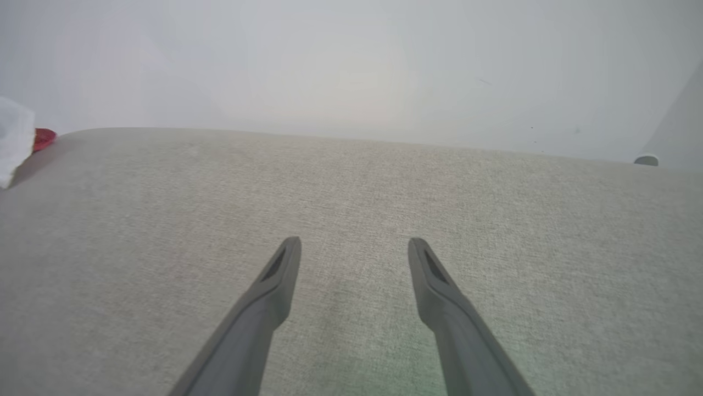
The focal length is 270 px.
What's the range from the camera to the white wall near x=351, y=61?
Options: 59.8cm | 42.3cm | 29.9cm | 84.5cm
42.3cm
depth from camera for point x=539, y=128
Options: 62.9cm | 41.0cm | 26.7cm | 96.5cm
41.0cm
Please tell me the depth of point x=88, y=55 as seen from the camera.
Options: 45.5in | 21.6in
21.6in
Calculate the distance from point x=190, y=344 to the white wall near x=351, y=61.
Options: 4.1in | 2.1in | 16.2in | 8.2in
16.2in
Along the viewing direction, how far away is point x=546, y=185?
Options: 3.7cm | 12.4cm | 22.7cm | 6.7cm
22.7cm
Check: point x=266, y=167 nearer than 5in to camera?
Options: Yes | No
No
